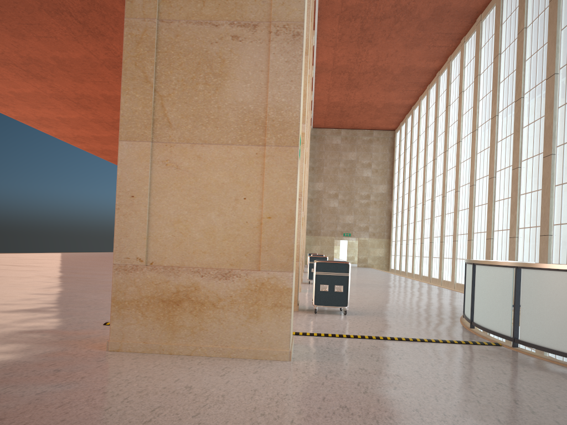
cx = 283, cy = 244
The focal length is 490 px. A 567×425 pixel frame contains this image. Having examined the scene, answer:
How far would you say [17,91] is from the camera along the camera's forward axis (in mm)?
51866

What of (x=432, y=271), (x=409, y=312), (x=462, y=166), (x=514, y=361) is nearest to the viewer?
(x=514, y=361)

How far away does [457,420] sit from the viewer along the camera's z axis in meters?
5.45

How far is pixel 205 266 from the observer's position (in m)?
8.15

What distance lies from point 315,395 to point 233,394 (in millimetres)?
1036

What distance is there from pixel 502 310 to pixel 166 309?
23.3 ft

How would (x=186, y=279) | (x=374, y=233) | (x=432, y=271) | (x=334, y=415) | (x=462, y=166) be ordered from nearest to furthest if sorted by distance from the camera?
(x=334, y=415), (x=186, y=279), (x=462, y=166), (x=432, y=271), (x=374, y=233)

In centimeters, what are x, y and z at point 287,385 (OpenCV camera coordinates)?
(6, 189, 655)

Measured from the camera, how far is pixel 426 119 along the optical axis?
44.9 m

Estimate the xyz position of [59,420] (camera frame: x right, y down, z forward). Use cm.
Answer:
(-225, 177, 492)

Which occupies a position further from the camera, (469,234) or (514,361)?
(469,234)

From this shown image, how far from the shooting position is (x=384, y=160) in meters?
61.6

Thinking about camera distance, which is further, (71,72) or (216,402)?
(71,72)

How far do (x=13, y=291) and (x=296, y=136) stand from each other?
42.3ft

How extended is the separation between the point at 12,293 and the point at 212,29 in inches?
473

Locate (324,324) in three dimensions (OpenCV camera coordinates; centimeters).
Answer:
(103, 199, 1227)

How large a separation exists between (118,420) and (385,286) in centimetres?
2327

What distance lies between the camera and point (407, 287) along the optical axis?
27.5 m

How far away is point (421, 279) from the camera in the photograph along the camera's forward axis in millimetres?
44142

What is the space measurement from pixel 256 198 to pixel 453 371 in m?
4.22

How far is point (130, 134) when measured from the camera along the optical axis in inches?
323

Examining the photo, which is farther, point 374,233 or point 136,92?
point 374,233

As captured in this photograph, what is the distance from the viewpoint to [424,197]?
4422 centimetres
